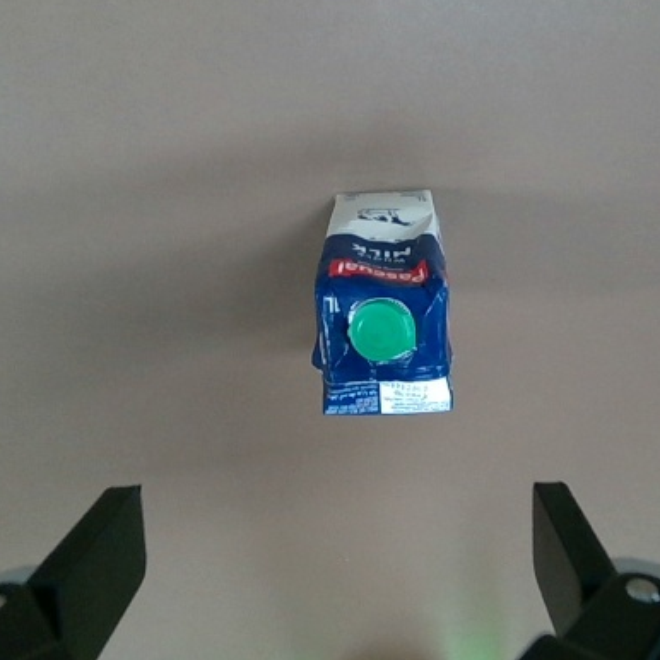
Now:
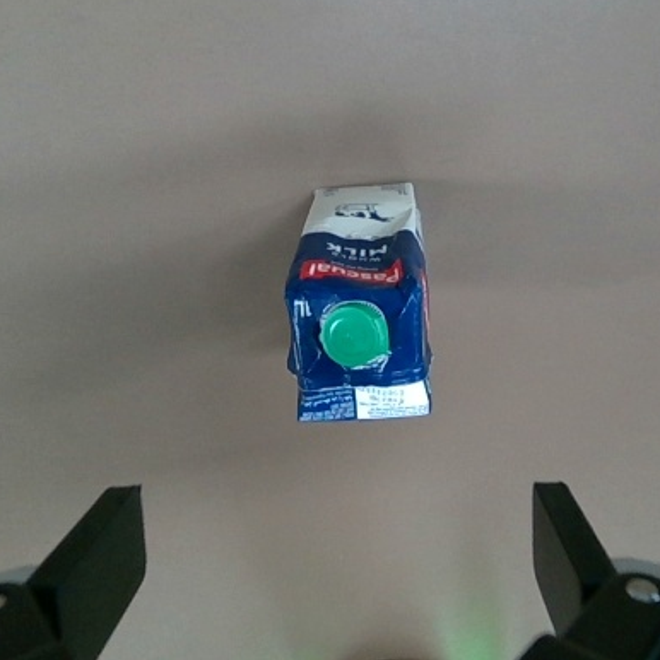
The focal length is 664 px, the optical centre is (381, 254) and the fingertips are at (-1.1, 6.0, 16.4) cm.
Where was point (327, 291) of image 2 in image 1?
[355, 288]
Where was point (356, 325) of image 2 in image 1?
[384, 321]
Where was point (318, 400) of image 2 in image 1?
[344, 394]
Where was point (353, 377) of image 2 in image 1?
[378, 372]
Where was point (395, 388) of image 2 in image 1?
[419, 384]
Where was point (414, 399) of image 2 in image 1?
[437, 395]
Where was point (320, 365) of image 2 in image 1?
[347, 359]
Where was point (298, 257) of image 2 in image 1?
[325, 256]
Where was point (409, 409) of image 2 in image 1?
[431, 404]
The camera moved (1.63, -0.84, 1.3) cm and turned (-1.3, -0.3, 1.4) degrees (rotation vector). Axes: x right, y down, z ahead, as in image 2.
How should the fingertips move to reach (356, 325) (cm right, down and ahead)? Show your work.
In image 1: (384, 321)
Lens distortion: small
Corrected for the turn = (384, 321) rotated by (1.3, 0.3, -1.4) degrees = (389, 306)
Shift in x = 389 − 356 = 33 px
Pixels from centre = 389 − 381 = 8 px
Depth = (focal length × move right − pixels from centre × move ahead) / shift = (664 × 1.63 − 8 × 1.3) / 33 = (1082.32 − 10.4) / 33 = 1071.92 / 33 = 32.5 cm
Right of the camera = (x − centre x) × depth / focal length = (356 − 381) × 32.5 / 664 = -1.2 cm
Down from the camera = (y − centre y) × depth / focal length = (325 − 254) × 32.5 / 664 = 3.5 cm
From the fingertips = (right, down, depth) − fingertips = (-1.2, 3.5, 32.5) − (-1.1, 6.0, 16.4) = (-0.1, -2.5, 16.1) cm
Between the fingers? no
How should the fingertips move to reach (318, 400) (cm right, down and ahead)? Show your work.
In image 1: (344, 394)
Lens distortion: small
Corrected for the turn = (344, 394) rotated by (1.3, 0.3, -1.4) degrees = (351, 379)
Shift in x = 351 − 318 = 33 px
Pixels from centre = 351 − 381 = -30 px
Depth = (focal length × move right − pixels from centre × move ahead) / shift = (664 × 1.63 − (-30) × 1.3) / 33 = (1082.32 − (-39)) / 33 = 1121.32 / 33 = 34.0 cm
Right of the camera = (x − centre x) × depth / focal length = (318 − 381) × 34.0 / 664 = -3.2 cm
Down from the camera = (y − centre y) × depth / focal length = (400 − 254) × 34.0 / 664 = 7.5 cm
From the fingertips = (right, down, depth) − fingertips = (-3.2, 7.5, 34.0) − (-1.1, 6.0, 16.4) = (-2.1, 1.5, 17.6) cm
Between the fingers? no
